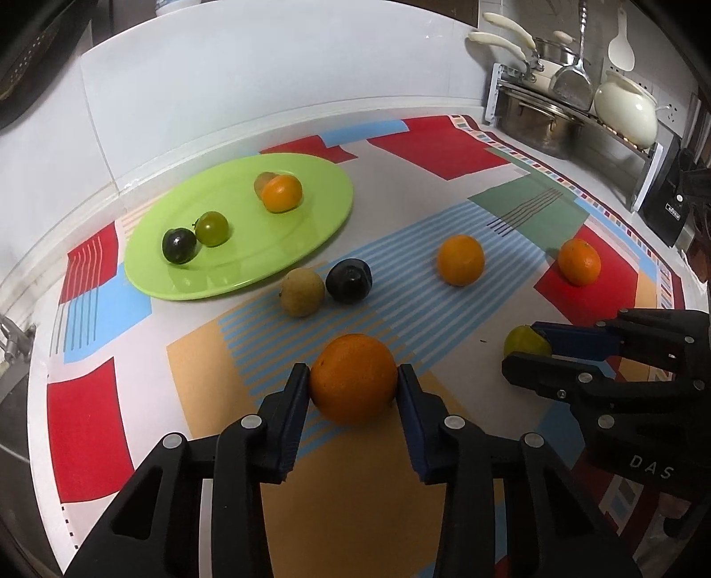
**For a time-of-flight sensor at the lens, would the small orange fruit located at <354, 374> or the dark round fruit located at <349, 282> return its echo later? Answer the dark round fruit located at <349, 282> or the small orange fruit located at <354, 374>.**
the dark round fruit

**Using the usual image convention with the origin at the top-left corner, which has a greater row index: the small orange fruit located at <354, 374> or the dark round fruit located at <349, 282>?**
the small orange fruit

